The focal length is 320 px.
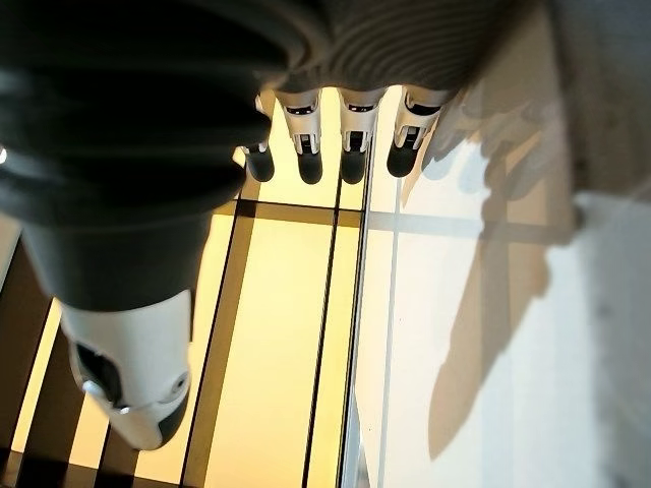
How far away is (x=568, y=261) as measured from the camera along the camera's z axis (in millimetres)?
45

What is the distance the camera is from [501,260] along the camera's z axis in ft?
0.21

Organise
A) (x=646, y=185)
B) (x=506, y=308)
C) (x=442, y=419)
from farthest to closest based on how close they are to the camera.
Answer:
1. (x=442, y=419)
2. (x=506, y=308)
3. (x=646, y=185)

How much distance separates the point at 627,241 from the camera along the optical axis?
0.117ft

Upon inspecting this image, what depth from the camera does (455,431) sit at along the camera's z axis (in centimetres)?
8.0

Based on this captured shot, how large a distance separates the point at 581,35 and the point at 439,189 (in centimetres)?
6.2

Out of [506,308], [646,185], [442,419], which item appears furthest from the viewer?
[442,419]

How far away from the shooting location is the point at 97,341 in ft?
0.20

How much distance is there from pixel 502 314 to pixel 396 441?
0.351ft

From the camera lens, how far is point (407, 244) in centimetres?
15.2

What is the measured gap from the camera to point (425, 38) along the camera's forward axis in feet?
0.23

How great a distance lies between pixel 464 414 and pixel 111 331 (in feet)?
0.26

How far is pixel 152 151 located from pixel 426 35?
0.06m

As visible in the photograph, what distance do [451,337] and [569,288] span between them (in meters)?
0.04

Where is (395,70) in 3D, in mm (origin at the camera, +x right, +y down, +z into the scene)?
(21, -47, 80)

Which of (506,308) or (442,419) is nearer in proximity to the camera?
(506,308)

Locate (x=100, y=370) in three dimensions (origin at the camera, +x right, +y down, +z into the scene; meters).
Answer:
(-0.043, 0.023, 0.066)

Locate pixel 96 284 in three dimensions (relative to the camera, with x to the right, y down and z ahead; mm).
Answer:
(-37, 4, 56)

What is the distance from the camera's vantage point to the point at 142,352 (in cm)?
6.6

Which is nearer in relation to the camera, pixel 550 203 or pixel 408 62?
pixel 550 203

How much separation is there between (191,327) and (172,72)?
52 millimetres

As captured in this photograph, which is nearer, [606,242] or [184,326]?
[606,242]

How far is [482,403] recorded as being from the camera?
0.07 m
